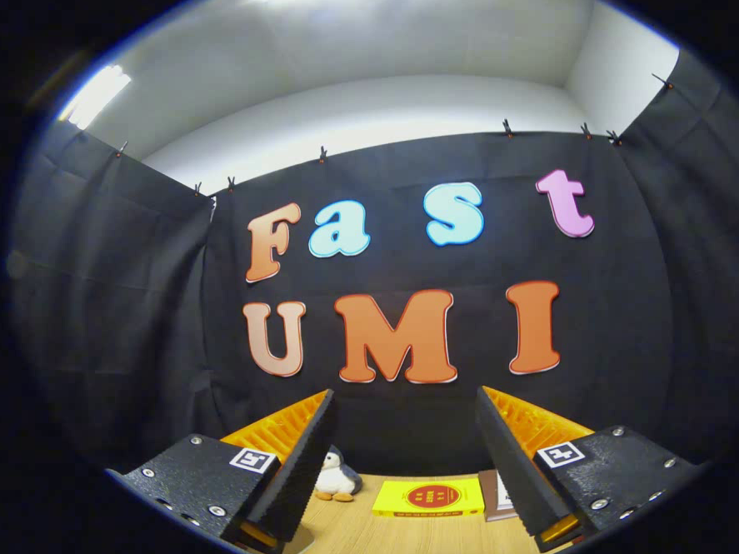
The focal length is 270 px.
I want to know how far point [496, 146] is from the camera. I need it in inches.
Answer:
31.5 inches.
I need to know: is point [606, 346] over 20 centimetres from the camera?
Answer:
Yes.
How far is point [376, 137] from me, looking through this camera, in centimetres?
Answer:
153.0 centimetres.
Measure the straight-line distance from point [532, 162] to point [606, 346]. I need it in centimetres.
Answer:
72.9 centimetres.
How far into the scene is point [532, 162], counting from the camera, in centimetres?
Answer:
73.9 centimetres.
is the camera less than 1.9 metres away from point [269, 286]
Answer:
Yes.
